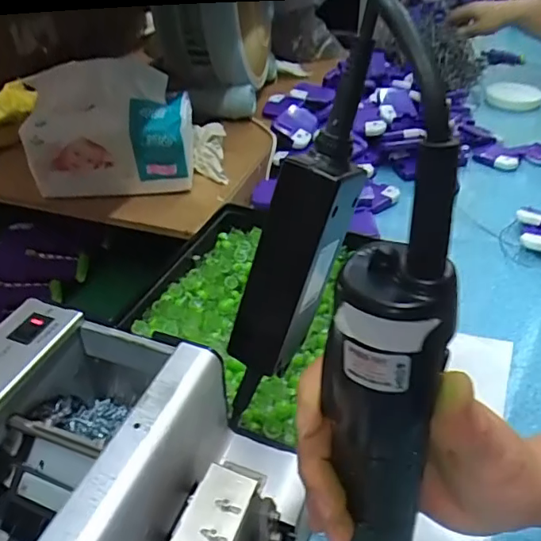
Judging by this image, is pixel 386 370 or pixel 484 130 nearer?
pixel 386 370

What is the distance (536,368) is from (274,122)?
41.5 cm

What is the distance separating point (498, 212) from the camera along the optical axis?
63.1cm

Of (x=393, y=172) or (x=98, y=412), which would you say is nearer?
(x=98, y=412)

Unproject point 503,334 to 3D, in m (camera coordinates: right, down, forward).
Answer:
(0.209, 0.057, 0.464)

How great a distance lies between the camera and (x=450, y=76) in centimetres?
101.7

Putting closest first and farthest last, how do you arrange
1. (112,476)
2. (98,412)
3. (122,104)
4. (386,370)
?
1. (386,370)
2. (112,476)
3. (98,412)
4. (122,104)

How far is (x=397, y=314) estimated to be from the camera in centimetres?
14.7

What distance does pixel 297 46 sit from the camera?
0.847 m

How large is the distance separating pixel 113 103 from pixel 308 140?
255 millimetres

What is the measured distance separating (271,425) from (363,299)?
21.0 cm

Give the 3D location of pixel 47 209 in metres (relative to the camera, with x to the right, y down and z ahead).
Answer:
(-0.227, -0.062, 0.526)

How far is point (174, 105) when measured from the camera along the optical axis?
1.679 feet

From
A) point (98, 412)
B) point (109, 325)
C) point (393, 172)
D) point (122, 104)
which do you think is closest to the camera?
point (109, 325)

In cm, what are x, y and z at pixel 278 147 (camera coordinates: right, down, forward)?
(1.0, -15.4, 64.5)

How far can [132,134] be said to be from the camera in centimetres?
49.6

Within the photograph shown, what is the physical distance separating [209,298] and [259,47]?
15.25 inches

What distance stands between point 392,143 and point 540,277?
10.12 inches

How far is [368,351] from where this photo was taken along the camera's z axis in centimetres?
15.6

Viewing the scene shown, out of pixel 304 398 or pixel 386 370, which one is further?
pixel 304 398

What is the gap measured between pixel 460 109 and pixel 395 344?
778 mm

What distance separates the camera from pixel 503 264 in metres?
0.544

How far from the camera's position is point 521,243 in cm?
56.4
